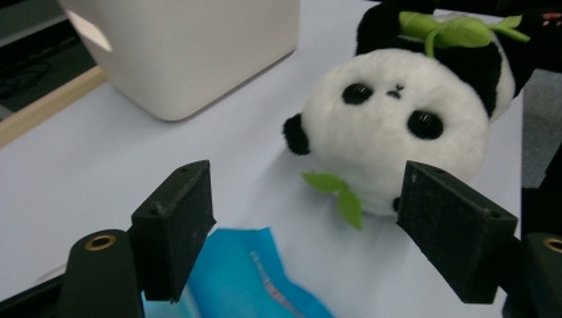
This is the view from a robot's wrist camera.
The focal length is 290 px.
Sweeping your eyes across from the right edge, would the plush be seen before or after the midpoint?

before

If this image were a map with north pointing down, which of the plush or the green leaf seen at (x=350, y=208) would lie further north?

the green leaf

